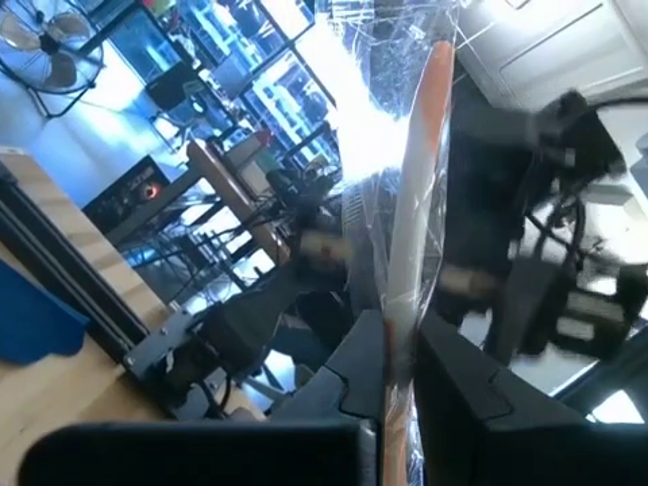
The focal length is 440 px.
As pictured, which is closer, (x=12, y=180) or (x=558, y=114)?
(x=558, y=114)

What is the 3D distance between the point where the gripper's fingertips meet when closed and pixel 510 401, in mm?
48

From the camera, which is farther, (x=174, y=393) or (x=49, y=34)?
(x=49, y=34)

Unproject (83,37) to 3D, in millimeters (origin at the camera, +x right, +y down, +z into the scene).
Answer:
(-1600, -1376, 3066)

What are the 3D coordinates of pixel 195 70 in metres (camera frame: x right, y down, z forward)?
(-1.110, -1.498, 3.918)

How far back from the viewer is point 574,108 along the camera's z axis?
0.249 metres

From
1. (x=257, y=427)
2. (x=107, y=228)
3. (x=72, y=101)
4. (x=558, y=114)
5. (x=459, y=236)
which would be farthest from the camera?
(x=72, y=101)

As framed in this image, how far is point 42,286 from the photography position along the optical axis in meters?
0.534

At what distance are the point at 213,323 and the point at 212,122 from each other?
3761 mm

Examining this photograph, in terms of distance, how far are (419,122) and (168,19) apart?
440.2 cm

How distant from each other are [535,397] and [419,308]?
0.036 metres

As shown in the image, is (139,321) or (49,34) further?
(49,34)

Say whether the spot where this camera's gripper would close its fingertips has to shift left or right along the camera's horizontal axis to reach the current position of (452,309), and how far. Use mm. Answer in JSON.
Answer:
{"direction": "right", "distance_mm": 50}

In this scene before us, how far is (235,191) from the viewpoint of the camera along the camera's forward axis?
1845 mm

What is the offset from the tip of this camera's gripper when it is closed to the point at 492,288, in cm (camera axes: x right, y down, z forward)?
(7.0, 0.4, 11.9)

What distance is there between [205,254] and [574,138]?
9.014 ft

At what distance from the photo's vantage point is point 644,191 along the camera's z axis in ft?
9.208

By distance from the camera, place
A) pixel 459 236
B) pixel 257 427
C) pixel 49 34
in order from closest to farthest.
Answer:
pixel 257 427 → pixel 459 236 → pixel 49 34

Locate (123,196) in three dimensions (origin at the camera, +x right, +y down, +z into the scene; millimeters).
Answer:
(-1032, -241, 2363)

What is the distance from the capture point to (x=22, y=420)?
0.408 meters

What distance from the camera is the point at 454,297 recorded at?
231 millimetres

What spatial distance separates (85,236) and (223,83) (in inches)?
141.34

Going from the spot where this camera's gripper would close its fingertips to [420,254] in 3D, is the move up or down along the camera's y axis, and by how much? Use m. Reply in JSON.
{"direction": "up", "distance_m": 0.018}

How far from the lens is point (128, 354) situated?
54.9 cm

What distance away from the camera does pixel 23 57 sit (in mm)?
2780

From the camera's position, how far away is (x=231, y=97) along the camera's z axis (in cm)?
393.1

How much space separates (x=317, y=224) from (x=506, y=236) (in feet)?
0.346
